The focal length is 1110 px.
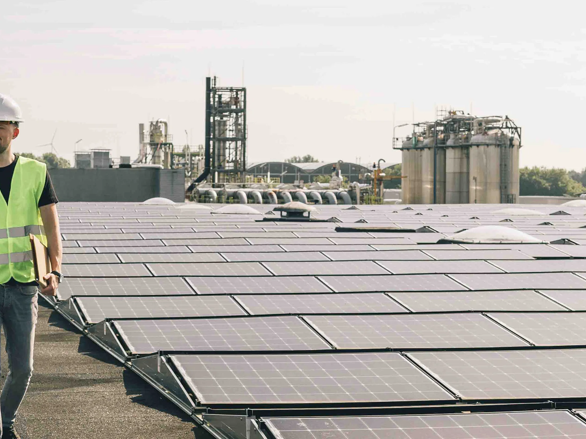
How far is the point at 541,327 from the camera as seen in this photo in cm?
900

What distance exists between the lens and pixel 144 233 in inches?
891

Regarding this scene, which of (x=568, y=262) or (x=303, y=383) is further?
(x=568, y=262)

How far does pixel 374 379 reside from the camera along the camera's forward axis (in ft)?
21.8

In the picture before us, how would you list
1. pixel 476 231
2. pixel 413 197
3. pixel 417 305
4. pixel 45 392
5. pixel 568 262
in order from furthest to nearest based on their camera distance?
pixel 413 197 > pixel 476 231 > pixel 568 262 > pixel 417 305 > pixel 45 392

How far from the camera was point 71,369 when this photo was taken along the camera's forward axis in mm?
8650

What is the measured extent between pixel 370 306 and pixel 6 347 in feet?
11.2

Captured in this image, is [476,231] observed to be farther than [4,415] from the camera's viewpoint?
Yes

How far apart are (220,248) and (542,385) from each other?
40.1 feet

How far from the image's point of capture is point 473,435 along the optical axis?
18.0ft

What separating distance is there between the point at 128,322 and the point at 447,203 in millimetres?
65090

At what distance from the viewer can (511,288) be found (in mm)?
12215

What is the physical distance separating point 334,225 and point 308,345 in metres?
20.7

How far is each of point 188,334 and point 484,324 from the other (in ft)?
7.85

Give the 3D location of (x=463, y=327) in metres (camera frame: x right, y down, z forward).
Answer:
(1.30, 0.84, 8.89)

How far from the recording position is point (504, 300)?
11.1m

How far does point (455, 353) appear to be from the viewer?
304 inches

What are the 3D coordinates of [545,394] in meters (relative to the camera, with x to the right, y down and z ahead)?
(1.40, 0.99, 6.50)

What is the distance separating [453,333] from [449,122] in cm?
6924

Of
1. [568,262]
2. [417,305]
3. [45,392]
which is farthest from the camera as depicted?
[568,262]

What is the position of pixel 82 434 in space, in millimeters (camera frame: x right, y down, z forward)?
(-1288, 1321, 6702)

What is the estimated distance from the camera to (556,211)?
4557cm

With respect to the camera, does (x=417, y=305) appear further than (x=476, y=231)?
No
